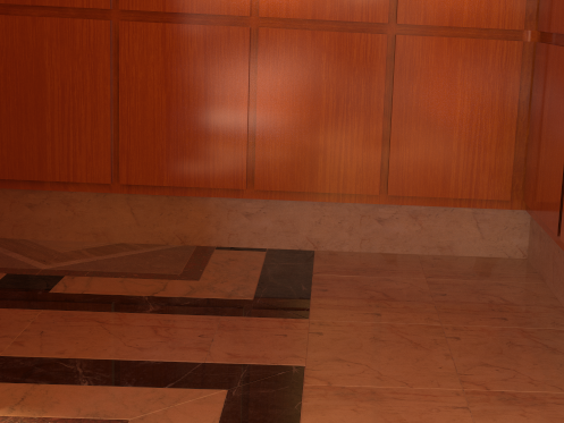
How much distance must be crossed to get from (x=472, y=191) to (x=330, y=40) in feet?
3.19

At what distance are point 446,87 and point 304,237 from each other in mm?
984

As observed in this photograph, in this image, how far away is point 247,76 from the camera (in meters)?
4.67

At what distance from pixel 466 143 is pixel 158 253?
60.1 inches

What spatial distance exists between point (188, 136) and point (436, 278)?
1325 mm

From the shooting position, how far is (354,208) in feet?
15.8

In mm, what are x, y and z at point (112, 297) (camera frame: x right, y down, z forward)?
(-656, 338, 4011)

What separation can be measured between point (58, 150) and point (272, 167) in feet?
3.25

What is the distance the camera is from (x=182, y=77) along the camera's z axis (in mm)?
4684

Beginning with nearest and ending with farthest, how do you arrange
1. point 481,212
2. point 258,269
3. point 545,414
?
point 545,414, point 258,269, point 481,212

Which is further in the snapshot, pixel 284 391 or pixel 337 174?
pixel 337 174

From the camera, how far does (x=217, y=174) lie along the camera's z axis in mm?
4768

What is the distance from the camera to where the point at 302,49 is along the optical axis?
4.63 metres

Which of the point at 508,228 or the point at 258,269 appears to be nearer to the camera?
the point at 258,269

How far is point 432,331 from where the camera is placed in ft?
12.1

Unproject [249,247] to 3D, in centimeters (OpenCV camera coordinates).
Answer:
(-16, 18, 488)

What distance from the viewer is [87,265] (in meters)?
4.47

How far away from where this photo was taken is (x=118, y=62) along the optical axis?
15.5ft

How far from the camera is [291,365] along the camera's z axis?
3299 millimetres

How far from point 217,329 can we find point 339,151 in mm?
1371

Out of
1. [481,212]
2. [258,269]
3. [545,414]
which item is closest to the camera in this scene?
[545,414]

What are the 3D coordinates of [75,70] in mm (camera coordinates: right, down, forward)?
(-935, -641, 4705)
